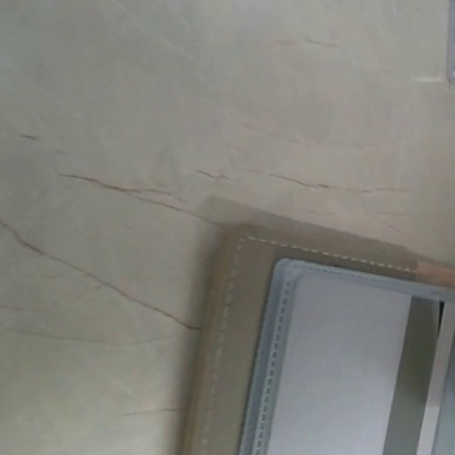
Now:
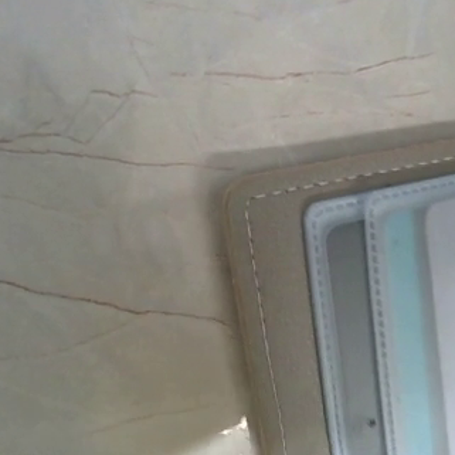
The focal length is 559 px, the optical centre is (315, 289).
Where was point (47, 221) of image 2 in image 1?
[148, 249]
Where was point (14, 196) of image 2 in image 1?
[133, 227]
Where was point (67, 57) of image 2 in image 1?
[188, 147]
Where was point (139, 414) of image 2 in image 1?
[172, 404]
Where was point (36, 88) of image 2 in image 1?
[165, 162]
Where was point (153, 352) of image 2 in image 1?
[193, 358]
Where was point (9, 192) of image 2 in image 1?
[130, 224]
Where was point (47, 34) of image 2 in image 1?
[180, 131]
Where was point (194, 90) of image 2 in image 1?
[260, 183]
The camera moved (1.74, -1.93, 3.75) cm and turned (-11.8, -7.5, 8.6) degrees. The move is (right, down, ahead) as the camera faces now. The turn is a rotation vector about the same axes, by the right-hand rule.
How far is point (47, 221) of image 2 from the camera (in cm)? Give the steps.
Match in image 1: (148, 249)
Lens distortion: small
Corrected for the turn = (148, 249) rotated by (11.8, 7.5, -8.6) degrees = (208, 154)
Disparity in x = 208 − 47 = 161 px
Pixels from centre = 208 − 315 = -107 px
Depth = (focal length × move right − pixels from centre × move ahead) ÷ disparity = (559 × 1.74 − (-107) × 3.75) ÷ 161 = (972.66 − (-401.25)) ÷ 161 = 1373.91 ÷ 161 = 8.5 cm
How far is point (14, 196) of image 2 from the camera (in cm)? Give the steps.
Match in image 1: (133, 227)
Lens distortion: small
Corrected for the turn = (133, 227) rotated by (11.8, 7.5, -8.6) degrees = (190, 134)
Disparity in x = 190 − 14 = 176 px
Pixels from centre = 190 − 315 = -125 px
Depth = (focal length × move right − pixels from centre × move ahead) ÷ disparity = (559 × 1.74 − (-125) × 3.75) ÷ 176 = (972.66 − (-468.75)) ÷ 176 = 1441.41 ÷ 176 = 8.2 cm
